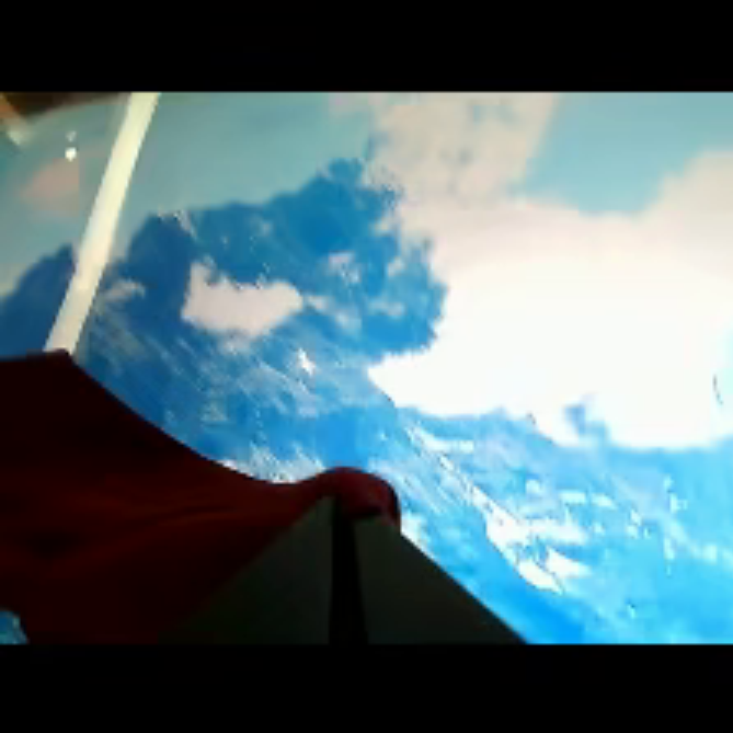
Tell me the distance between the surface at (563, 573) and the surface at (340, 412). 23.7 cm.
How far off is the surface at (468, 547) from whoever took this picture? 59.2 cm.
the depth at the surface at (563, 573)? 56.4 cm.
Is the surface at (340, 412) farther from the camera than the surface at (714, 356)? Yes.
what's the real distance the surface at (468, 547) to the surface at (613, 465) 12.7 cm.
